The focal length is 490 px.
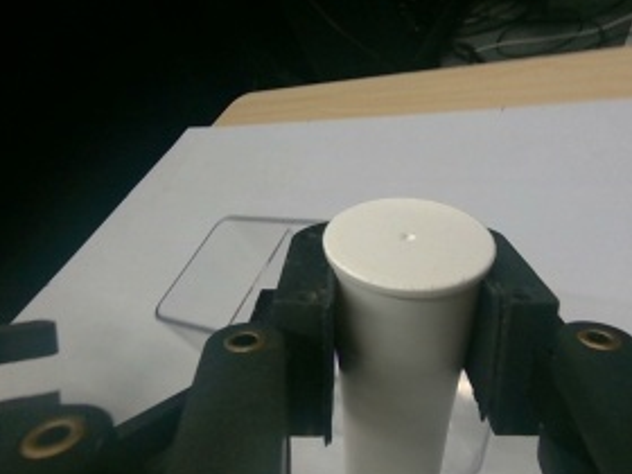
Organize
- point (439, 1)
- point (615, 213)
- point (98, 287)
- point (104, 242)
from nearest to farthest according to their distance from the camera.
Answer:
point (615, 213), point (98, 287), point (104, 242), point (439, 1)

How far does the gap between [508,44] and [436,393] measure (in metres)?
1.675

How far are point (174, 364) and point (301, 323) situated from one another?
30.6 centimetres

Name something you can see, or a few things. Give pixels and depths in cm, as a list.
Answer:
- tube [411, 244]: 8.4 cm
- box [229, 262]: 24.1 cm

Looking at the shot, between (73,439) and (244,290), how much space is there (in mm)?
179

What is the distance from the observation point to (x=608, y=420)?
52 millimetres

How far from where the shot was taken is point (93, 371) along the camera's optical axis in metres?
0.392

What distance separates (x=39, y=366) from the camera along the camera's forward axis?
1.402 ft

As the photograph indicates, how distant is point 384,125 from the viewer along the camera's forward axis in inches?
16.96

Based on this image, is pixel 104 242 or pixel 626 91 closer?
pixel 626 91

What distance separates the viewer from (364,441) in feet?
0.325

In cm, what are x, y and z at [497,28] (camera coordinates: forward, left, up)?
(161.0, -61.5, 70.7)

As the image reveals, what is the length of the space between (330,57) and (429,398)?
146.4 cm

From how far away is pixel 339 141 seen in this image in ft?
1.464

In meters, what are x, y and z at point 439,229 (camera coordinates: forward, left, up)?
(0.088, -0.023, 0.001)

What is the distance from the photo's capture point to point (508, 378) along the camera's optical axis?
0.248 feet

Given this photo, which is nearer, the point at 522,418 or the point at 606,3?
the point at 522,418

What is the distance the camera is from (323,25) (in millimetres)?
1383
